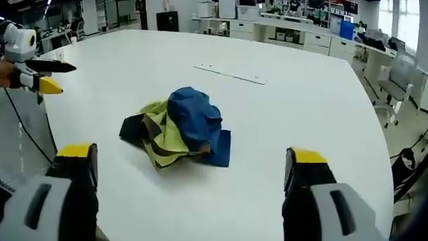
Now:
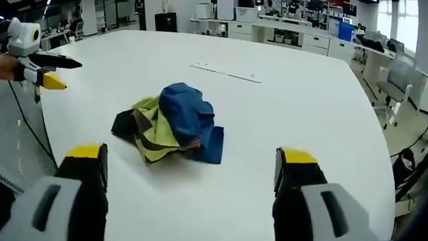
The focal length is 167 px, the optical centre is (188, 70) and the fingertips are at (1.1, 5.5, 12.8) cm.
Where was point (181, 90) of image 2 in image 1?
[189, 95]
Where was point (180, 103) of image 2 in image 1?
[188, 108]
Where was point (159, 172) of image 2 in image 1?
[168, 176]
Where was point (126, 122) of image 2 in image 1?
[135, 127]
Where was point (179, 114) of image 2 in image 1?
[188, 119]
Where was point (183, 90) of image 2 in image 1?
[191, 95]
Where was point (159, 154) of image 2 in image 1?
[170, 159]
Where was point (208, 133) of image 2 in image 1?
[216, 138]
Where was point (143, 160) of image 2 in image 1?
[153, 164]
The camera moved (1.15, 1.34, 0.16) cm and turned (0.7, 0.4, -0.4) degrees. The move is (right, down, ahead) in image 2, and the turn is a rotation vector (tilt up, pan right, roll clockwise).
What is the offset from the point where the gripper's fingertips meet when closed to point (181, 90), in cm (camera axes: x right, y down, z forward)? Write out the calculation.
Same point in image 1: (189, 95)
Lens distortion: small
Corrected for the turn = (189, 95) rotated by (-0.7, -0.4, 0.4) degrees = (188, 97)
Shift in x = 188 - 181 = 7 px, too small to triangulate
Depth ≈ 32.6 cm
Right of the camera = (x - centre x) · depth / focal length = (181 - 188) · 32.6 / 167 = -1.4 cm
Down from the camera = (y - centre y) · depth / focal length = (90 - 70) · 32.6 / 167 = 3.9 cm
Offset = (right, down, depth) - fingertips = (-1.4, 3.9, 32.6) - (1.1, 5.5, 12.8) = (-2.5, -1.6, 19.8) cm
Between the fingers? no
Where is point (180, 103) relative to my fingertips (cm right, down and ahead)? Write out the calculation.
Same point in image 1: (188, 108)
Lens distortion: small
Corrected for the turn = (188, 108) rotated by (-0.7, -0.4, 0.4) degrees = (187, 110)
Shift in x = 187 - 180 = 7 px, too small to triangulate
Depth ≈ 29.2 cm
Right of the camera = (x - centre x) · depth / focal length = (180 - 188) · 29.2 / 167 = -1.4 cm
Down from the camera = (y - centre y) · depth / focal length = (103 - 70) · 29.2 / 167 = 5.8 cm
Offset = (right, down, depth) - fingertips = (-1.4, 5.8, 29.2) - (1.1, 5.5, 12.8) = (-2.5, 0.3, 16.4) cm
Between the fingers? no
